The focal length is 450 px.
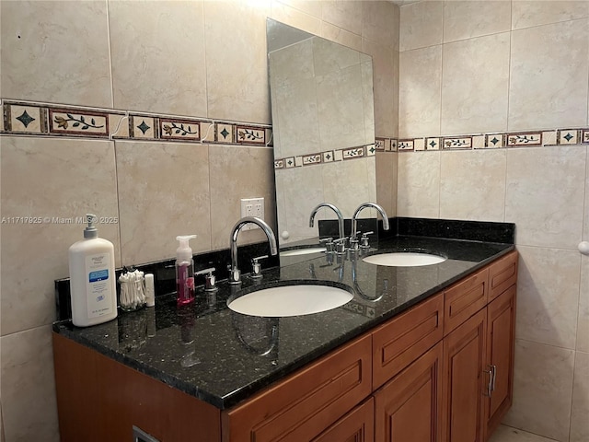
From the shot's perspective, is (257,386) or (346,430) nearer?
(257,386)

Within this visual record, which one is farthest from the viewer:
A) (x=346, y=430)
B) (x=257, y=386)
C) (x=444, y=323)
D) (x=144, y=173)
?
(x=444, y=323)

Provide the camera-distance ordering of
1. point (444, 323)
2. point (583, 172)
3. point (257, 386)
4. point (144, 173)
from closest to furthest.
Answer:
point (257, 386), point (144, 173), point (444, 323), point (583, 172)

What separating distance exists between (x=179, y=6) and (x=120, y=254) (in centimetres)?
75

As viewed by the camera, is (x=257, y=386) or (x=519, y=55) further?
(x=519, y=55)

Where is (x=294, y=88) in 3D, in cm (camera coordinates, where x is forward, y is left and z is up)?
(179, 0, 52)

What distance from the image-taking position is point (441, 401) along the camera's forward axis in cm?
155

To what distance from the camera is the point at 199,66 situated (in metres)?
1.42

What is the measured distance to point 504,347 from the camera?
2.13 m

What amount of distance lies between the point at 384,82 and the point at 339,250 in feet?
3.23

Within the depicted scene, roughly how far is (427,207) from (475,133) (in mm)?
458

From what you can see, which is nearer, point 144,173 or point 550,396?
point 144,173

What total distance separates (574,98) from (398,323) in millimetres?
1462

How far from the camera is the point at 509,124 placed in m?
2.17

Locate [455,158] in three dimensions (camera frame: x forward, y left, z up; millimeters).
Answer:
(2344, -836, 323)

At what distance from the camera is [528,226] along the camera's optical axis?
7.09ft

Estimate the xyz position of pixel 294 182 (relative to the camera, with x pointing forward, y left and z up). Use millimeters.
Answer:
(1786, 2, 152)

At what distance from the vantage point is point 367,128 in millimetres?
2262

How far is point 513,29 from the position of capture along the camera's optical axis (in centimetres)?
212

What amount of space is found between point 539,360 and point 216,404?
2.01 metres

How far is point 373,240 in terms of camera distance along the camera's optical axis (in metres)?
2.31

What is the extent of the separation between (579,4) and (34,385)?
8.05ft

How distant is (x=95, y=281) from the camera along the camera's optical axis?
1.07 meters
